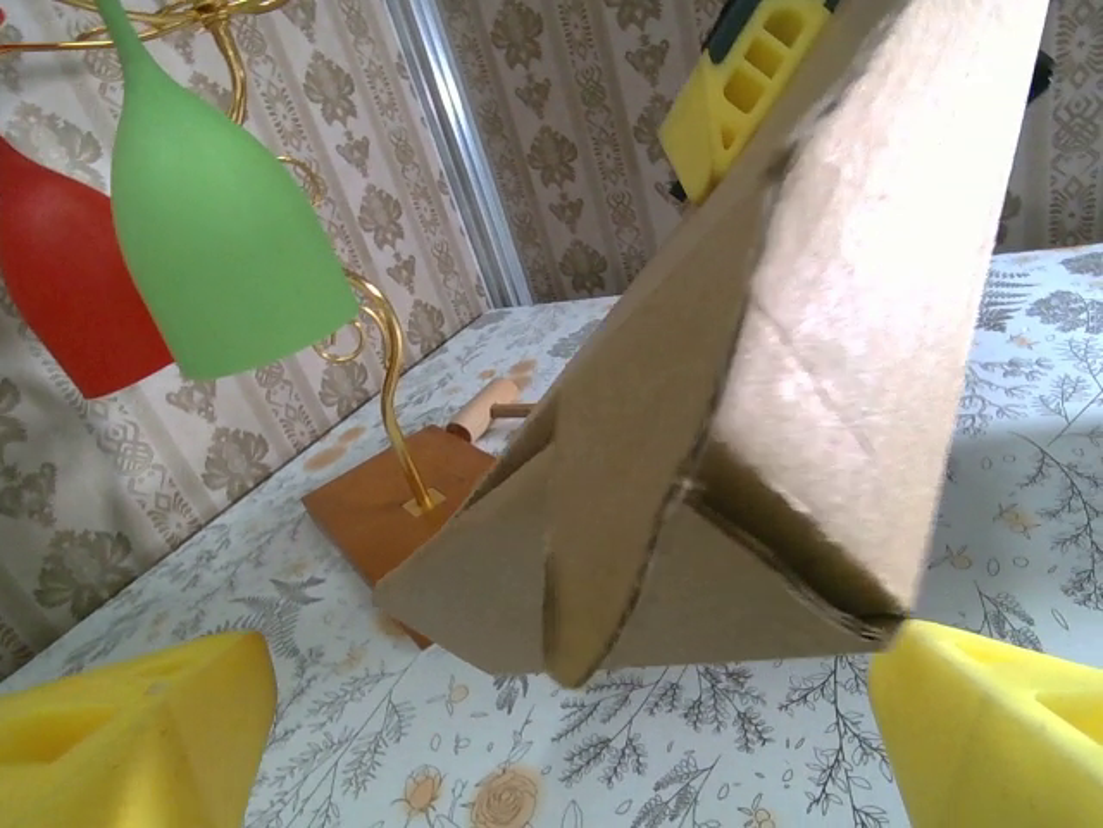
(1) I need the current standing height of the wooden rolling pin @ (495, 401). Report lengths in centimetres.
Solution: 2.5 cm.
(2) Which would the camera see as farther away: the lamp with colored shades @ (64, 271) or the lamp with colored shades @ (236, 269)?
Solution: The lamp with colored shades @ (64, 271).
